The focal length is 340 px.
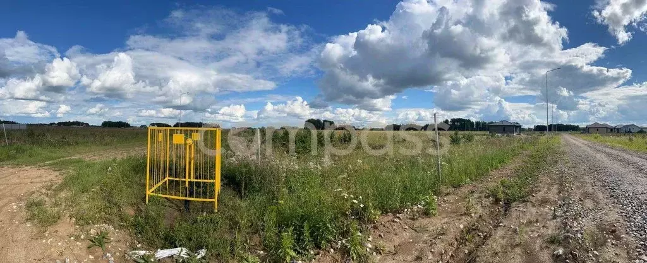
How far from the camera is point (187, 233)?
17.6 feet

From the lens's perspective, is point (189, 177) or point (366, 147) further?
point (366, 147)

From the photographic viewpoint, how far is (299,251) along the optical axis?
486cm

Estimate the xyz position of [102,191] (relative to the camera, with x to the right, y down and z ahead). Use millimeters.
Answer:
(-4428, 1204, 6730)

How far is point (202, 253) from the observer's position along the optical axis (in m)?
4.86

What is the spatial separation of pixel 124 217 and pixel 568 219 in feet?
25.4

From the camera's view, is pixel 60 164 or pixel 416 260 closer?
pixel 416 260

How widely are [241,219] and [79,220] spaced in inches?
103

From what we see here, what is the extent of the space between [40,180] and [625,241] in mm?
11095

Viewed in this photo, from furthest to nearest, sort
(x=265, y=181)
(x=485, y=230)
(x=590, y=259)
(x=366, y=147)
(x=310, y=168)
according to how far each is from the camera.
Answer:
1. (x=366, y=147)
2. (x=310, y=168)
3. (x=265, y=181)
4. (x=485, y=230)
5. (x=590, y=259)

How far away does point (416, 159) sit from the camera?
34.0 ft

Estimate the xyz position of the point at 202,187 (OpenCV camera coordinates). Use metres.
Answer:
(-2.74, 1.27, 7.59)

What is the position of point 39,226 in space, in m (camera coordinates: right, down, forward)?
(-4.42, 1.48, 5.22)

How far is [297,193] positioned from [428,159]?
552 cm

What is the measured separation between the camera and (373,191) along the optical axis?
266 inches

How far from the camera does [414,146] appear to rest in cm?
1403

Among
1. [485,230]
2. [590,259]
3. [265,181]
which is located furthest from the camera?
[265,181]

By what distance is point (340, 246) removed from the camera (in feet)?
16.5

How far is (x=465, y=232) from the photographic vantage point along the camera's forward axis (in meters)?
5.62

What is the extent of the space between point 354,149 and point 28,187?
31.1ft

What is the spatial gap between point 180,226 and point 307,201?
2.16 m

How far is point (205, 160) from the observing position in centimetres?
896
